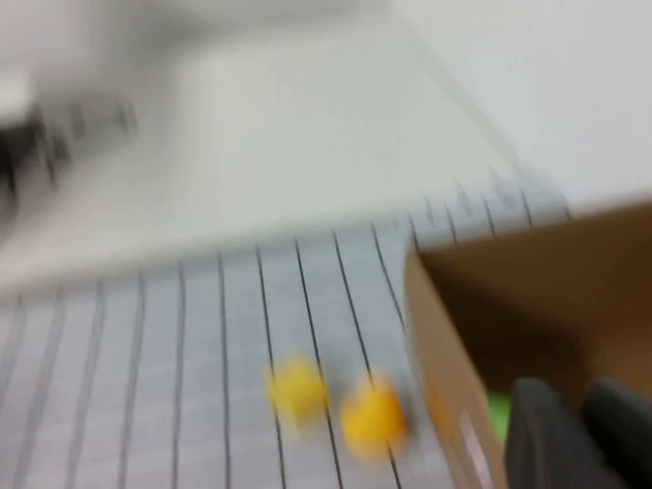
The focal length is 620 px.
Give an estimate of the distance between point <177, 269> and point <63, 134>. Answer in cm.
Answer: about 41.7 cm
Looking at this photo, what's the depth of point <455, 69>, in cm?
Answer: about 81.2 cm
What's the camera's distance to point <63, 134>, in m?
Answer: about 0.911 m
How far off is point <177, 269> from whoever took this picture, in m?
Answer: about 0.624 m
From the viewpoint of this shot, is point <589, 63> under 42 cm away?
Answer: no
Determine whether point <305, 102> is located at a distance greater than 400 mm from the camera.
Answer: yes
